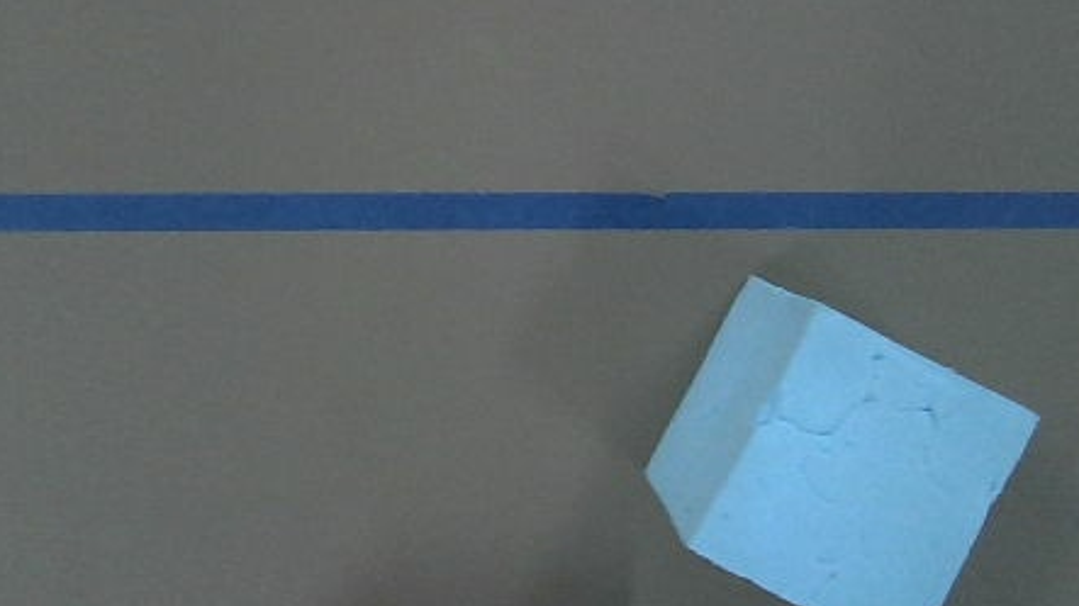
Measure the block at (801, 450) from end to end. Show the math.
Real span: about 7.7 cm
Endpoints: (688, 392), (974, 539)
Apparent span = sqrt((974 - 688)^2 + (539 - 392)^2) = 322 px
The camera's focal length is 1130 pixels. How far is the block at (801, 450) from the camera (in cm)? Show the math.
Depth = focal length * real span / apparent span = 1130 * 7.7 / 322 = 27.0 cm
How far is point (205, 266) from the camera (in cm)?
29.5
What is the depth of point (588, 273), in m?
0.302
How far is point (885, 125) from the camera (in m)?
0.304
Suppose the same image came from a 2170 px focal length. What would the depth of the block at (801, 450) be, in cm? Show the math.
Depth = focal length * real span / apparent span = 2170 * 7.7 / 322 = 51.9 cm
